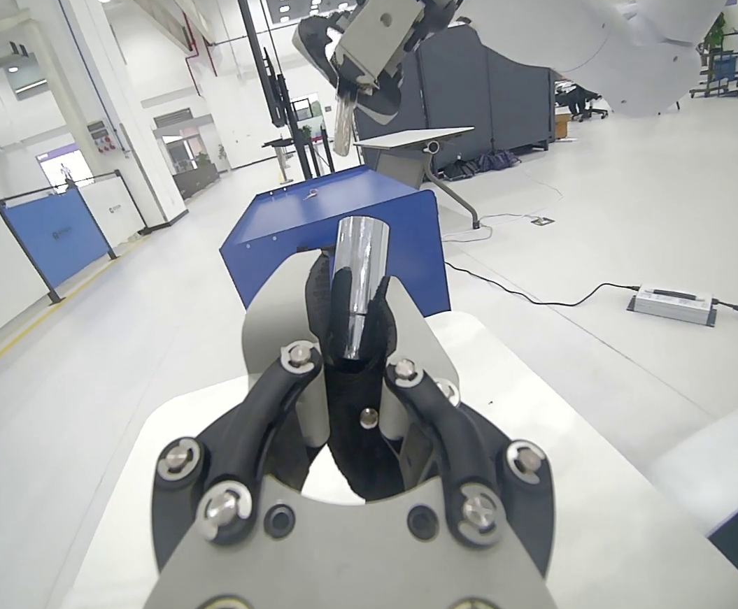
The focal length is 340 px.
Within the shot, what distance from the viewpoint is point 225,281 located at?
107.67 inches

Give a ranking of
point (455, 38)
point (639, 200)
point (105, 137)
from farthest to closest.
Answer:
point (105, 137), point (455, 38), point (639, 200)

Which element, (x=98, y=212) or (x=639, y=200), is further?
(x=98, y=212)

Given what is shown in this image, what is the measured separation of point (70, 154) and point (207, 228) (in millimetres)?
2666

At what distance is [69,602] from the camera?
292 millimetres

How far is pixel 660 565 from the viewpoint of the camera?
0.255 m

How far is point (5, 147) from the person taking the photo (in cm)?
436.1

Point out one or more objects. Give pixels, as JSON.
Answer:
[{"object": "key", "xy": [345, 124]}]

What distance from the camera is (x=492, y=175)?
12.245 ft

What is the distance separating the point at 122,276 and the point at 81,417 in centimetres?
261.1

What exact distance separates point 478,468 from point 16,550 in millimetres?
1749

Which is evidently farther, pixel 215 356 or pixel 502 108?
pixel 502 108

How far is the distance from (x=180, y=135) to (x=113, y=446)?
694.7 cm

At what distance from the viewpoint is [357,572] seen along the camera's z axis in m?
0.055

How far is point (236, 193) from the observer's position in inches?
250.42

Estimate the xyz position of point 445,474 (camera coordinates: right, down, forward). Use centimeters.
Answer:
(1.6, 3.5, 7.0)

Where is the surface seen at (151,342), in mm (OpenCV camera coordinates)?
(-1419, 249, 2110)

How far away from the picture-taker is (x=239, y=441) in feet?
0.239
